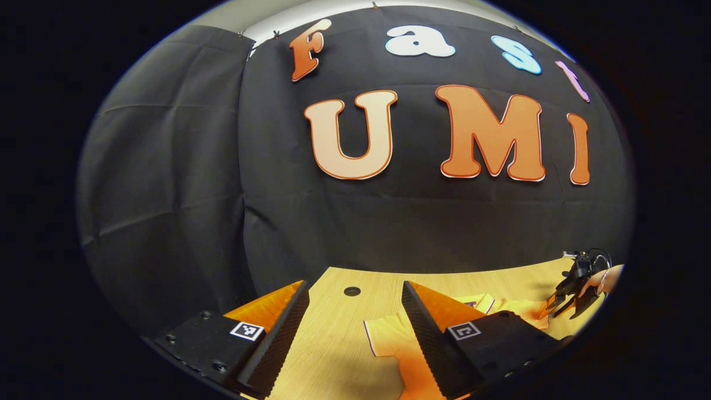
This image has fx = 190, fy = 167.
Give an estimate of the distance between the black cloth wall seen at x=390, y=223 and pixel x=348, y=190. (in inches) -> 7.2 in
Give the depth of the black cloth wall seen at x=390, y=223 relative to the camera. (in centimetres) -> 59.6 cm
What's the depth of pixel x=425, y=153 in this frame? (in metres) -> 0.501 m
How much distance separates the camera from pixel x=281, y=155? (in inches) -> 24.9 in
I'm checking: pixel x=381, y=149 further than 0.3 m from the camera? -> Yes
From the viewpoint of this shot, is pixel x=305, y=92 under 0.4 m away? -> No
